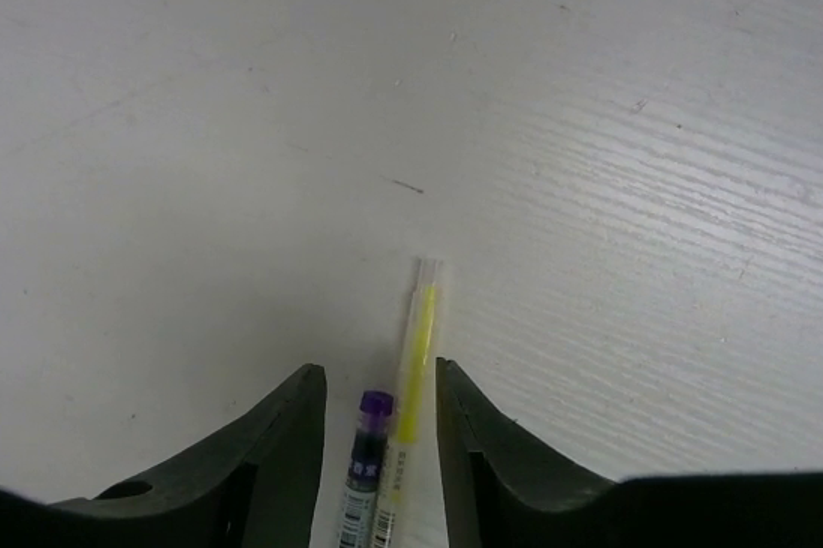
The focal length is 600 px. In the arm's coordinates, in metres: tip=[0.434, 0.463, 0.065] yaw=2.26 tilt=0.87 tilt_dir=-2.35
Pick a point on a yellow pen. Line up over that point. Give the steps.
Yellow pen: pixel (419, 337)
Going straight down, the gripper lands at: (393, 362)
Error right in the image ≈ 0.008 m
Error up in the image ≈ 0.008 m
Image right, in the arm's axes = (cos(yaw), sin(yaw)) = (cos(2.26), sin(2.26)) = (-0.636, 0.772)
Image up, in the arm's axes = (-sin(yaw), cos(yaw)) = (-0.772, -0.636)
Move = error right · image right + error up · image up = 0.008 · (-0.636, 0.772) + 0.008 · (-0.772, -0.636) = (-0.011, 0.001) m
Goal = tip + move = (0.434, 0.463) + (-0.011, 0.001) = (0.423, 0.464) m
Distance to move = √((-0.011)² + 0.001²) = 0.011 m
Lined up before moving (within 0.02 m)? 0.011 < 0.02, so yes
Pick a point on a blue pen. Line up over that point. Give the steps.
Blue pen: pixel (376, 404)
Going straight down, the gripper lands at: (393, 362)
Error right in the image ≈ -0.005 m
Error up in the image ≈ -0.012 m
Image right, in the arm's axes = (cos(yaw), sin(yaw)) = (cos(2.26), sin(2.26)) = (-0.636, 0.772)
Image up, in the arm's axes = (-sin(yaw), cos(yaw)) = (-0.772, -0.636)
Move = error right · image right + error up · image up = -0.005 · (-0.636, 0.772) + (-0.012) · (-0.772, -0.636) = (0.012, 0.004) m
Goal = tip + move = (0.434, 0.463) + (0.012, 0.004) = (0.446, 0.467) m
Distance to move = √(0.012² + 0.004²) = 0.013 m
Lined up before moving (within 0.02 m)? 0.013 < 0.02, so yes
